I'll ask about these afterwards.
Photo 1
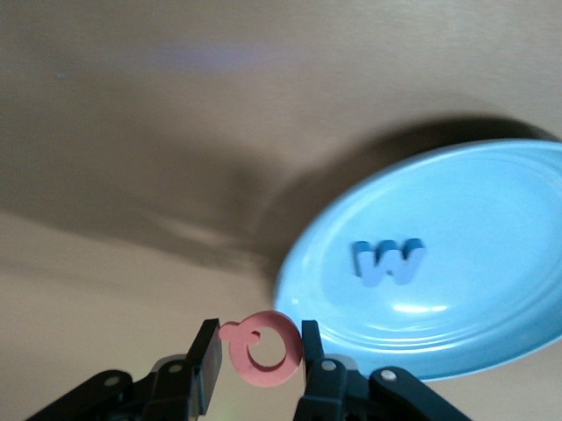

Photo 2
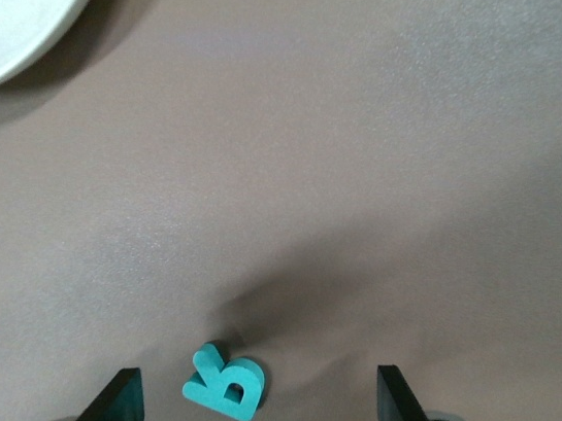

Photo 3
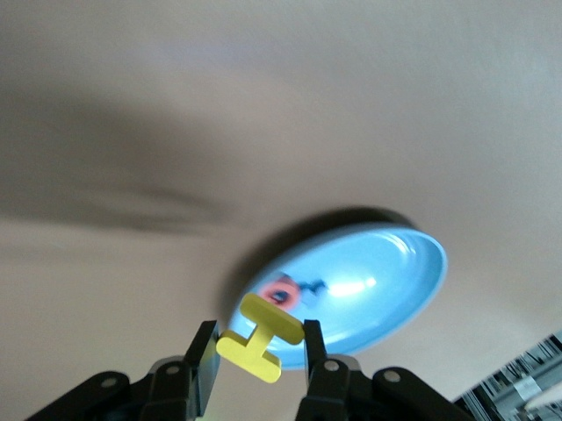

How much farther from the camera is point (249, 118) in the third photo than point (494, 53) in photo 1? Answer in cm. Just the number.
4.1

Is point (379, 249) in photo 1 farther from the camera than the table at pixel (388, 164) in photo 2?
Yes.

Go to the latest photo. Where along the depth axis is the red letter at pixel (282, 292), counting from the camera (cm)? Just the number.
27.7

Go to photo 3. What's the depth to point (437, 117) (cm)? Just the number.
21.4

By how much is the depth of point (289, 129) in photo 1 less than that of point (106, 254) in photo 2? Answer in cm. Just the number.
3.0

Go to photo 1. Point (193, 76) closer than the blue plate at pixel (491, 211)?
Yes.

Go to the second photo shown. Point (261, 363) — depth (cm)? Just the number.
17.9

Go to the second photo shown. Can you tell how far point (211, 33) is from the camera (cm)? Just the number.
16.5

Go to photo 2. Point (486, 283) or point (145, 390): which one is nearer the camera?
point (486, 283)

